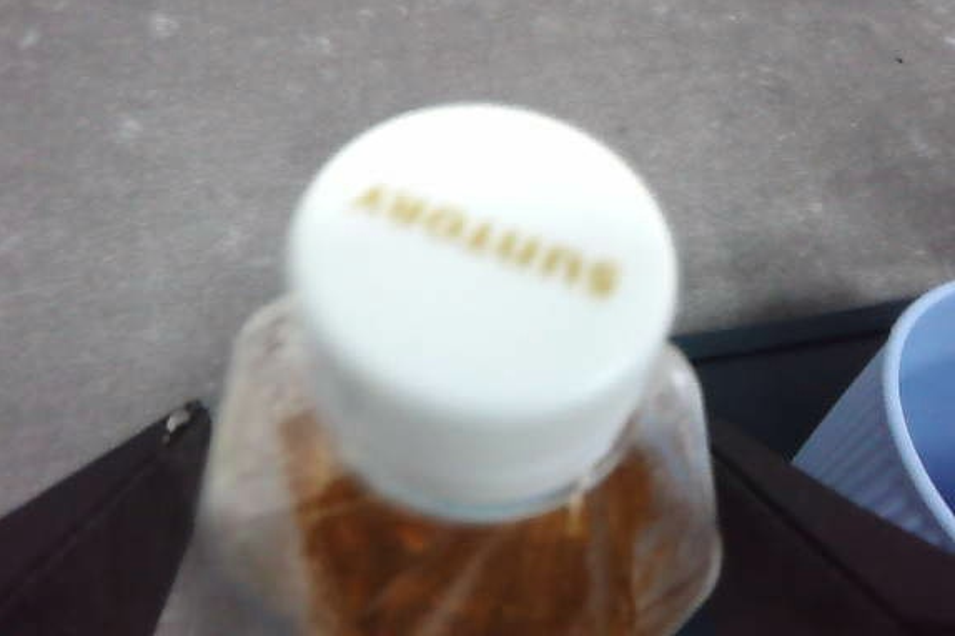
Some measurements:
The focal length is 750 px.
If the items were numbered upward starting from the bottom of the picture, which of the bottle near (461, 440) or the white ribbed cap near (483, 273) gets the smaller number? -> the bottle
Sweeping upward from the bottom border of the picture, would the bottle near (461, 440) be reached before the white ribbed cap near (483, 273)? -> yes
